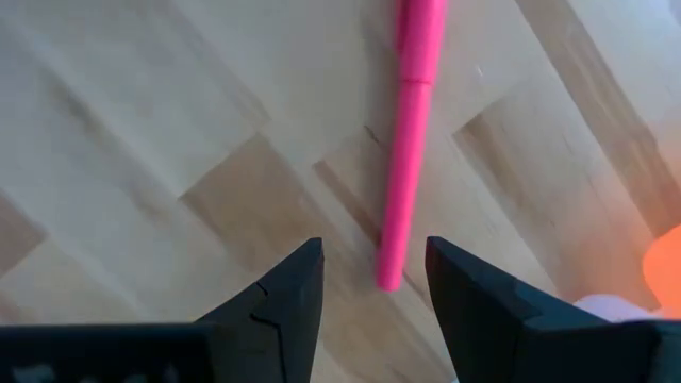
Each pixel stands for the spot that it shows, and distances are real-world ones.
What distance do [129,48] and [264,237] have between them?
7.6 centimetres

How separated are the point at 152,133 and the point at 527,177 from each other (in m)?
0.135

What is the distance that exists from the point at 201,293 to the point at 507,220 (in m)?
0.119

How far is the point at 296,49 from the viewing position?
113 millimetres

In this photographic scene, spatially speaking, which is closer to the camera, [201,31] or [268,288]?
[268,288]

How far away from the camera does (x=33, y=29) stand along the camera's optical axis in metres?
0.106

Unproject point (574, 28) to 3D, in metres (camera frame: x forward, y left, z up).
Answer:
(0.119, -0.079, 0.057)

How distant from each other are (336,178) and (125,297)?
3.55 inches

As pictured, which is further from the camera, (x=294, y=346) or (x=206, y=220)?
(x=206, y=220)

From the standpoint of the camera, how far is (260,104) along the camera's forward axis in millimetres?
116

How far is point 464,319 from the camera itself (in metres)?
0.080

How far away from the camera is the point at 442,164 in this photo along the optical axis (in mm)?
126

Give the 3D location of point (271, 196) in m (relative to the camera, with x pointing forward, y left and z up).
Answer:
(0.123, 0.027, -0.001)

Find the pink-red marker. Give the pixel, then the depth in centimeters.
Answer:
(410, 138), 11.8 centimeters

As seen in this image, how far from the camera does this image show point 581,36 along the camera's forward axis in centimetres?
12.0

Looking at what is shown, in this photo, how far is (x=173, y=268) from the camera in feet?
0.414

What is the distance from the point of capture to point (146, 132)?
115 millimetres
